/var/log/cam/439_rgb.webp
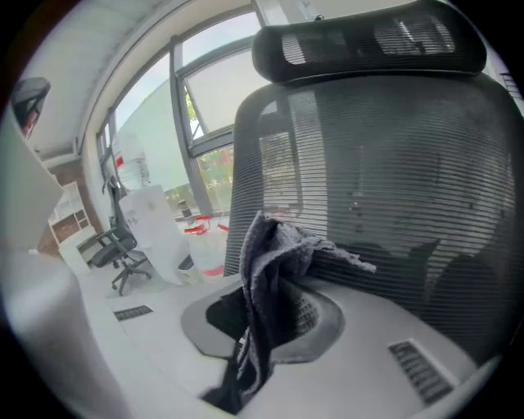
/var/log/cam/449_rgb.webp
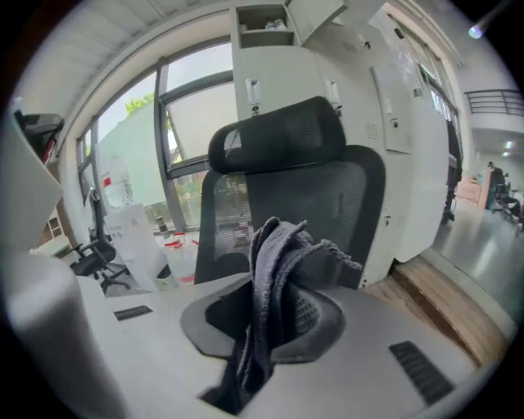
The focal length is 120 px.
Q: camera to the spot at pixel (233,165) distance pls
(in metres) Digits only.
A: 0.340
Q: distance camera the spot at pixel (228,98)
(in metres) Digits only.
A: 0.971
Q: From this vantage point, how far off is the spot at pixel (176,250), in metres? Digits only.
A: 0.843
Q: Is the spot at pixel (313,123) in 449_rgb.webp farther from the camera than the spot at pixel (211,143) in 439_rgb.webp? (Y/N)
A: N
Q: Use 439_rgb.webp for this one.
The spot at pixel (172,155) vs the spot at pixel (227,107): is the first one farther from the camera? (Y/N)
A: Y
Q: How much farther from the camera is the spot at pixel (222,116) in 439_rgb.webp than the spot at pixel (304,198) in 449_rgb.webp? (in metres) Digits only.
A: 0.660
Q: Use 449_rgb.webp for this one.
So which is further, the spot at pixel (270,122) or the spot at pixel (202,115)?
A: spot at pixel (202,115)
